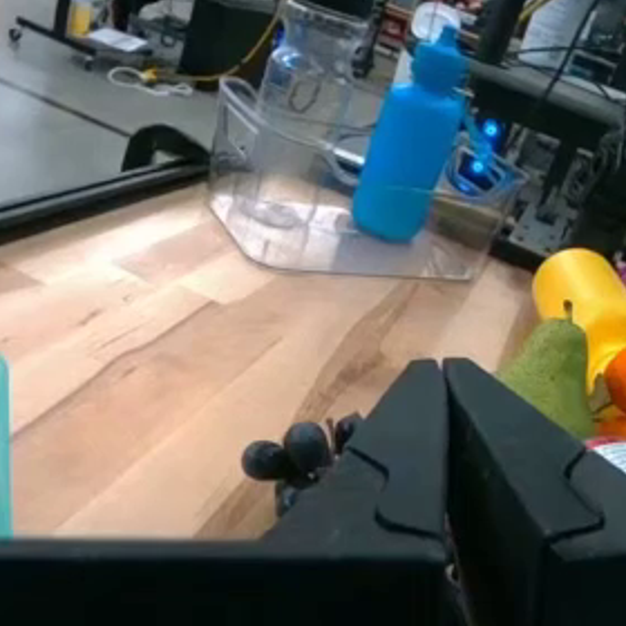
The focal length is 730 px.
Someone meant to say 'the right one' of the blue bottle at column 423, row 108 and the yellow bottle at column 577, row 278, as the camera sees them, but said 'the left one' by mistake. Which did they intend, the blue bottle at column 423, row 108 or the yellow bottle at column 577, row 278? the yellow bottle
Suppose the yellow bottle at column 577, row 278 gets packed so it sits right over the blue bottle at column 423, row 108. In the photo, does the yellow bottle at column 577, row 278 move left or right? left
